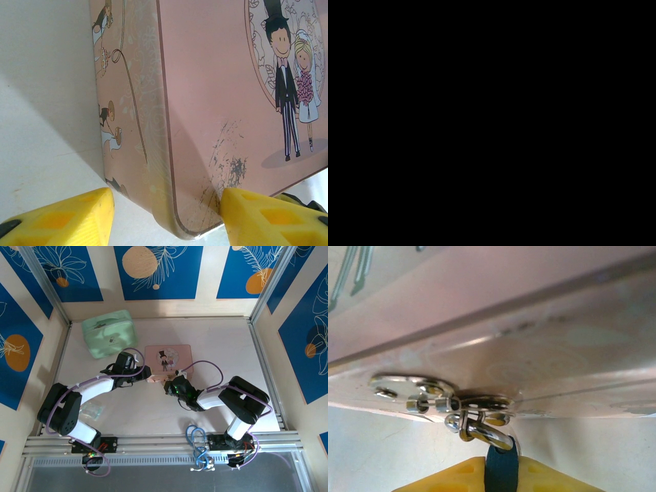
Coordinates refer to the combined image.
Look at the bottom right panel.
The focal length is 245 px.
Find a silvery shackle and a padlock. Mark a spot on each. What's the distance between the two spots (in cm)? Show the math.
Silvery shackle: at (486, 435), depth: about 7.7 cm
Padlock: at (500, 479), depth: about 7.7 cm
Difference in the image plane: about 1.5 cm
Depth difference = 7.7 - 7.7 = 0.0 cm
Distance = sqrt(difference in the image plane^2 + depth difference^2) = sqrt(1.5^2 + 0.0^2) = 1.5 cm
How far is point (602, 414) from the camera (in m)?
0.090
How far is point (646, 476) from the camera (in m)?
0.084
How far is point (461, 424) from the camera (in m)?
0.075
